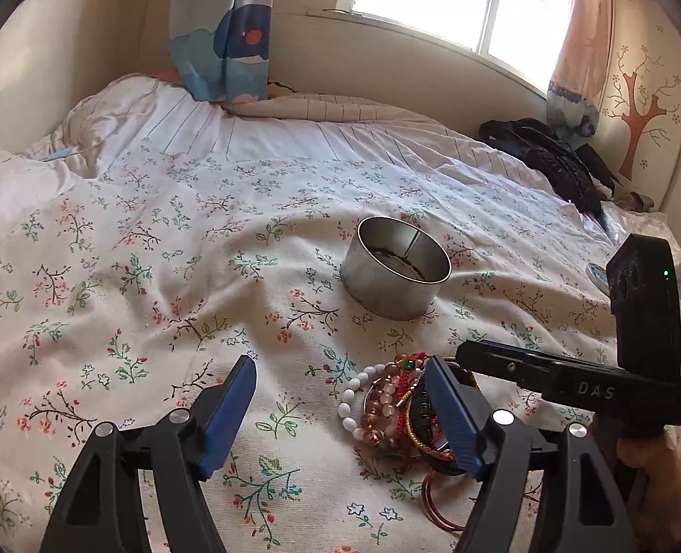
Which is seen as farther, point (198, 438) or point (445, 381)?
point (445, 381)

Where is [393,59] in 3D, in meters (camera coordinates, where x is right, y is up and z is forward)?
(0.206, 0.850, 0.860)

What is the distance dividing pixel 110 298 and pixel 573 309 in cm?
52.6

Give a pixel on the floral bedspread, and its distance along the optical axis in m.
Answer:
(156, 272), 0.239 m

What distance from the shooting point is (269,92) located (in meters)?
0.815

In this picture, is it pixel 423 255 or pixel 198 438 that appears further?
pixel 423 255

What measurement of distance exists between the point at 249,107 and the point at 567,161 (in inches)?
44.94

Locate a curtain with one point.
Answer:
(221, 42)

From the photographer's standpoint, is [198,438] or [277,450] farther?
[277,450]

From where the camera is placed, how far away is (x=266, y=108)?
745mm

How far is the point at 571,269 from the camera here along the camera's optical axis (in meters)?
0.364

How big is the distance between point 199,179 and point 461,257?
379mm

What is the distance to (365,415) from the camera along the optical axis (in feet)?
0.532

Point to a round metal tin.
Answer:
(396,267)

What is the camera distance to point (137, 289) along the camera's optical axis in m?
0.208

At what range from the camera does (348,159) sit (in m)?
0.587

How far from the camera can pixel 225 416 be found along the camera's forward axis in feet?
0.263

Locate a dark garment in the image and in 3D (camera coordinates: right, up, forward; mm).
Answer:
(553, 157), at (786, 449, 763)

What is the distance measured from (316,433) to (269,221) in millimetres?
213

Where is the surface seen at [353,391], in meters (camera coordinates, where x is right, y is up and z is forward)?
(0.009, -0.078, 0.182)

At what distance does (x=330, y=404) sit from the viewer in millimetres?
175
